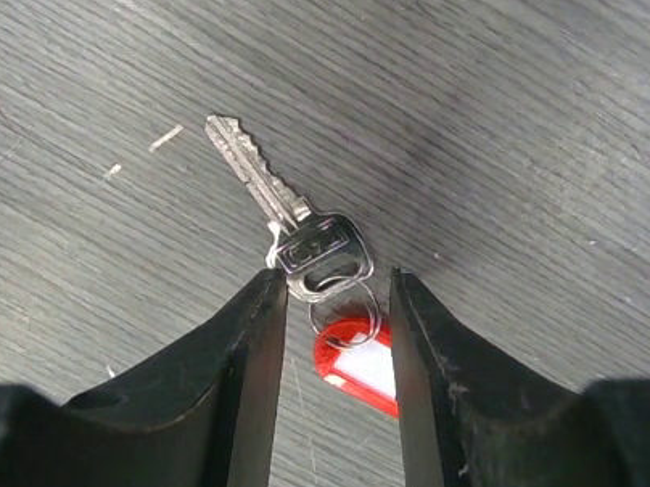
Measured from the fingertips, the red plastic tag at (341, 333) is 0.7 inches away.
